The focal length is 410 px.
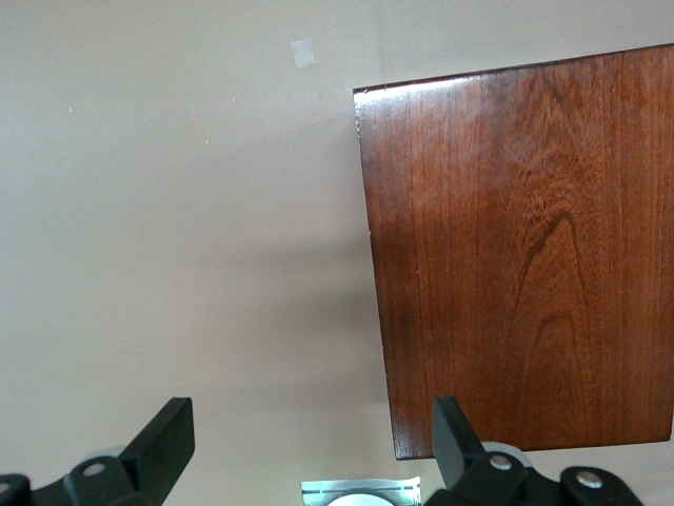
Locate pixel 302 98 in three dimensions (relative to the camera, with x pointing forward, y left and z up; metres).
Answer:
(0.513, 0.047, 0.200)

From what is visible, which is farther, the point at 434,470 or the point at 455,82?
the point at 434,470

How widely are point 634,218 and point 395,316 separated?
208 millimetres

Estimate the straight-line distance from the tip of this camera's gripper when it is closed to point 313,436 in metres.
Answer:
0.526

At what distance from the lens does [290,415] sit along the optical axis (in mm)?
634

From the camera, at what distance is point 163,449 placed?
0.416 ft

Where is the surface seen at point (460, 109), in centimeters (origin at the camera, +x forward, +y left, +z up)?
(31.0, -9.2, 11.3)

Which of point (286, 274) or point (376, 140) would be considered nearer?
point (376, 140)

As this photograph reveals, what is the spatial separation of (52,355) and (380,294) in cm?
56.9

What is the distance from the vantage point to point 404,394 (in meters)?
0.378

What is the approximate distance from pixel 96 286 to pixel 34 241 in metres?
0.106

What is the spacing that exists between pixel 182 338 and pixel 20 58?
1.389 ft

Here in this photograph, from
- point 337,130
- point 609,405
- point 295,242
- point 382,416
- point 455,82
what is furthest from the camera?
point 382,416

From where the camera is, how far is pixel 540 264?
33.9cm

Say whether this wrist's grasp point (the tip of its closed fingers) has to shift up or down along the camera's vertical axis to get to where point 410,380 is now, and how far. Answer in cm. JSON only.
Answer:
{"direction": "down", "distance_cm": 5.0}

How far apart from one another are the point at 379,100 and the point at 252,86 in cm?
26.4

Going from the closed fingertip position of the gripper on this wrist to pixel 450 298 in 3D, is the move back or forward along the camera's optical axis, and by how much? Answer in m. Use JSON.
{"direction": "forward", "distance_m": 0.187}

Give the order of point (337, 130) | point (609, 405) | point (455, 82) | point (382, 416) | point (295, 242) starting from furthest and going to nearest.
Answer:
1. point (382, 416)
2. point (295, 242)
3. point (337, 130)
4. point (609, 405)
5. point (455, 82)

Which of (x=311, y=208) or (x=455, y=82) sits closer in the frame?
(x=455, y=82)

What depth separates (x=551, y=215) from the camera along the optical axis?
1.075 ft

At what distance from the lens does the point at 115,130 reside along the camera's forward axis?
53.6cm

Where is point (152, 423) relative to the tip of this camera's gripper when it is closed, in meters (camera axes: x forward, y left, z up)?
(-0.033, 0.051, 0.008)

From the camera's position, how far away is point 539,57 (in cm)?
48.7

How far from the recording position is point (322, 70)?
50.3cm

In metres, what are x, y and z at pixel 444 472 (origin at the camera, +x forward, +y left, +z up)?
(0.133, -0.034, -0.071)

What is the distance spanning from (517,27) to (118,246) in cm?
59.3

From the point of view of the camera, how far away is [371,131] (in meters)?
0.318
